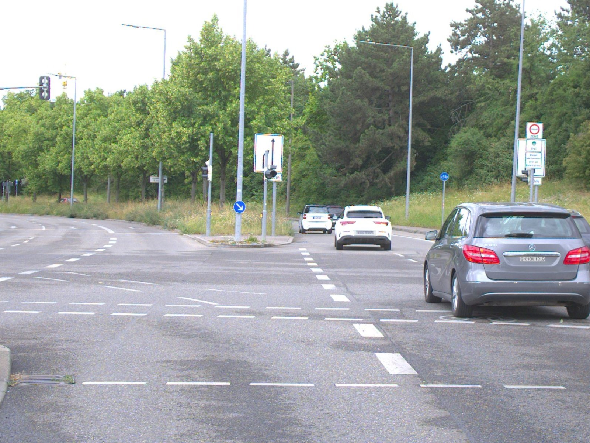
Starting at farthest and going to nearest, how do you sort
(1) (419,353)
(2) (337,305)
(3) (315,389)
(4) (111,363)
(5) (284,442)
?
(2) (337,305), (1) (419,353), (4) (111,363), (3) (315,389), (5) (284,442)

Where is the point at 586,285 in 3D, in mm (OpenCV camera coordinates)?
(3571, 779, 15505)

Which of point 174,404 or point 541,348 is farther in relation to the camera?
point 541,348

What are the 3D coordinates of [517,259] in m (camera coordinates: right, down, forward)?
(2.74, 0.46, 15.55)

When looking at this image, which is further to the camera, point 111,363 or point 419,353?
point 419,353

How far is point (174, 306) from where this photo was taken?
59.2 ft

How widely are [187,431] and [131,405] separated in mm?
1093

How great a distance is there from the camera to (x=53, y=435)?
8.11 meters

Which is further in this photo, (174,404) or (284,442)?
(174,404)

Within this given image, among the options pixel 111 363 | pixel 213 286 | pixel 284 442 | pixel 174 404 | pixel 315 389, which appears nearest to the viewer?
pixel 284 442

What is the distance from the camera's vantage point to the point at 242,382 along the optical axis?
10538mm

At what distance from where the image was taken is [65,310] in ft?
56.1

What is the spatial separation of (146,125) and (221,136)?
27.1 meters

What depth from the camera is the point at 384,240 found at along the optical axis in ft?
132

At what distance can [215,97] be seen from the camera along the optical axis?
62893 mm

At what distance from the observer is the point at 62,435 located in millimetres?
8118

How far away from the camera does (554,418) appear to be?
896 centimetres

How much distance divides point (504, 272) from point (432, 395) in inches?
235

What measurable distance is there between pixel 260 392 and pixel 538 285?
6.56m

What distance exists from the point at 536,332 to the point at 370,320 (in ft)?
7.45

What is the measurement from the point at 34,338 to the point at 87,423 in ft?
16.1

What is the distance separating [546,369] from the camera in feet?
37.7

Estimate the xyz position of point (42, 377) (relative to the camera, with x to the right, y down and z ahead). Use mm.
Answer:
(-2119, 1298, 10598)
